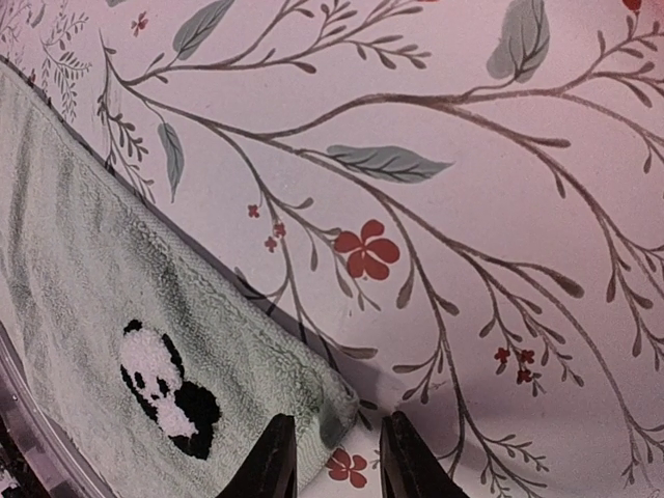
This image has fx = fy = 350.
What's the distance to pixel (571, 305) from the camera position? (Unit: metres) 0.069
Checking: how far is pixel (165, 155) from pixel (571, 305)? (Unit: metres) 0.128
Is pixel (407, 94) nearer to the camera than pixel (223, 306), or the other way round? pixel (407, 94)
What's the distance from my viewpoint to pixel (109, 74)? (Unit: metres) 0.117
